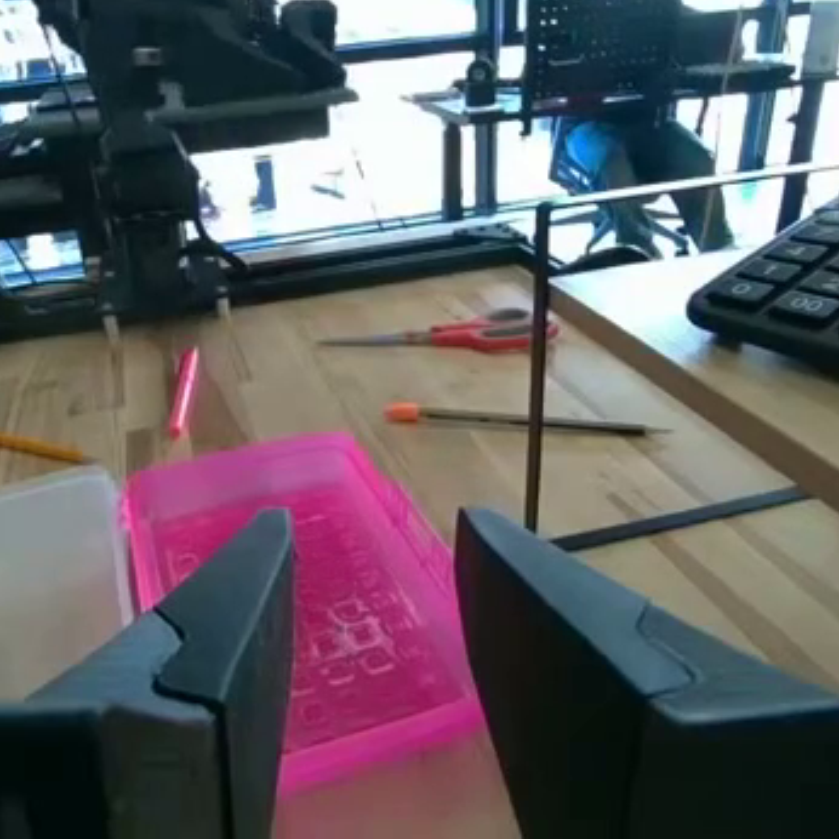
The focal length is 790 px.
Tell me whether the pink tray located at (384, 701) is above or below the gripper axis in the wrist view, and how far.
(A) 17.3 centimeters down
(B) 17.3 centimeters up
A
Sideways distance, fingertips to the pink tray located at (384, 701)?
(A) 2.1 centimeters to the left
(B) 2.1 centimeters to the right
B
Suppose you drive the end effector forward by 40 centimeters. Would you still come up short of the pink tray located at (384, 701)?
(A) Yes
(B) No
B
